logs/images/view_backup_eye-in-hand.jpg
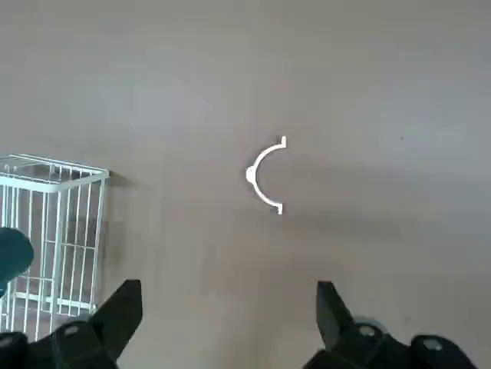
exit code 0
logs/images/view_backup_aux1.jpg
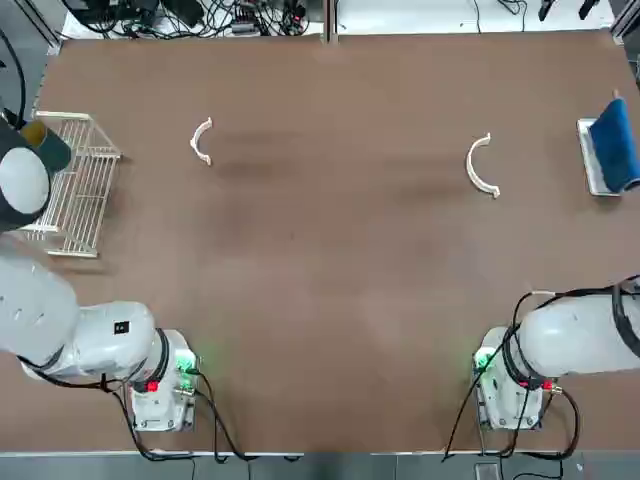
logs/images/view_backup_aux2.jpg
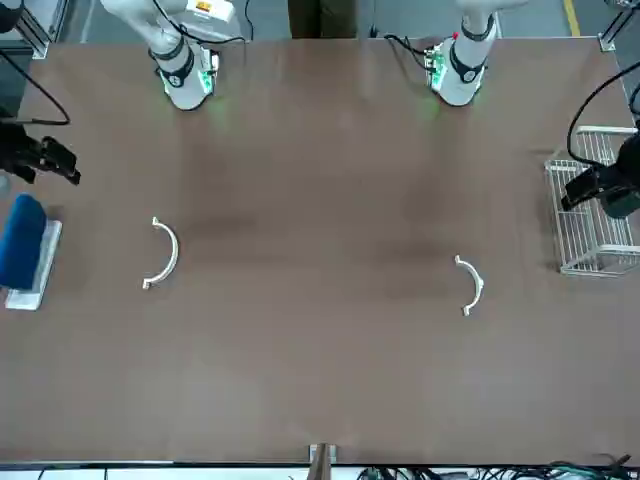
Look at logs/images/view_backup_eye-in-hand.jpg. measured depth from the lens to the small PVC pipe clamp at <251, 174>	58.9cm
